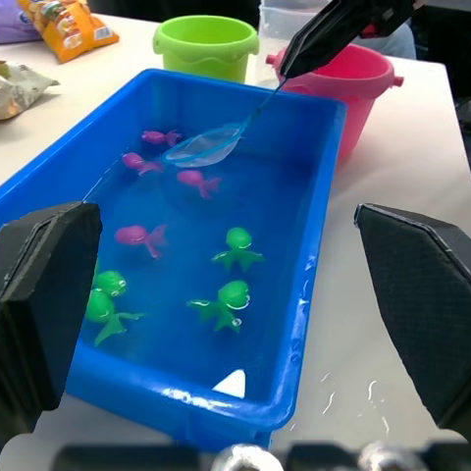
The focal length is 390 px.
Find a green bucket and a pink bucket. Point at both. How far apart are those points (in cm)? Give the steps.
Green bucket: at (211, 46), depth ≈ 36.1 cm
Pink bucket: at (359, 88), depth ≈ 29.5 cm
Offset across the image ≈ 13.1 cm
Depth offset = 36.1 − 29.5 = 6.6 cm
Distance = √(offset across the image² + depth offset²) = √(13.1² + 6.6²) = 14.7 cm
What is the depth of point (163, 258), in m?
0.27
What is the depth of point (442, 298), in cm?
6.6
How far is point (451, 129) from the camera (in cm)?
46.1
